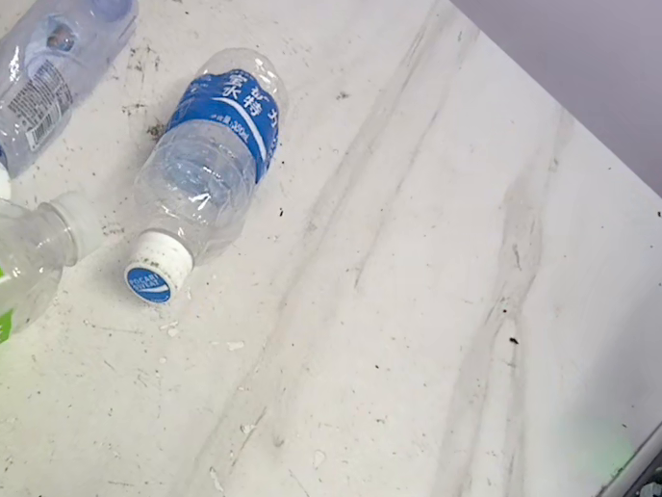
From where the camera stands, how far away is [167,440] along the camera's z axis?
311 mm

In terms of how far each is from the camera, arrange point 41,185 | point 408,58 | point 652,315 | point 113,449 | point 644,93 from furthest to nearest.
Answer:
point 644,93
point 408,58
point 652,315
point 41,185
point 113,449

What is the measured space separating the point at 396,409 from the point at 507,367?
0.292 feet

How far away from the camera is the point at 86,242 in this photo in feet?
1.140

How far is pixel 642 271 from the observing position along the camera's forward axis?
541 millimetres

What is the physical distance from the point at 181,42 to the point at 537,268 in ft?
0.976

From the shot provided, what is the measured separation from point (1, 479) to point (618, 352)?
1.311 ft

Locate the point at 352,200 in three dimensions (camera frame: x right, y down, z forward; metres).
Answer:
(0.010, -0.028, 0.465)

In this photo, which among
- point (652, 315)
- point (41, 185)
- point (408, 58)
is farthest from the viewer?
point (408, 58)

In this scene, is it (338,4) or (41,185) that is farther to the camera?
(338,4)

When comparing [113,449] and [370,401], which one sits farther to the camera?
[370,401]

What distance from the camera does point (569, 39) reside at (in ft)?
2.253

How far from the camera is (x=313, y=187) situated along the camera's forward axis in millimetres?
457

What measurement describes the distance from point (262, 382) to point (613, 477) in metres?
0.218

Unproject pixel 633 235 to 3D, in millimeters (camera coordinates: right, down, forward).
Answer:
(221, -4, 562)

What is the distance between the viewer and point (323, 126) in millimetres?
498

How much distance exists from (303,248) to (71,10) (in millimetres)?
197

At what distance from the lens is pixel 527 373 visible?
0.436 metres

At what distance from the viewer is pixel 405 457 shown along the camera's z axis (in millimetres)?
363

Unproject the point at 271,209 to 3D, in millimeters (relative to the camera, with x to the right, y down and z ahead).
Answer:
(-42, -23, 433)

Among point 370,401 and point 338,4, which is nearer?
point 370,401

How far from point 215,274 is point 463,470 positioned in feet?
0.574

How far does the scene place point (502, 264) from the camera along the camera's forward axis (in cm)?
48.5
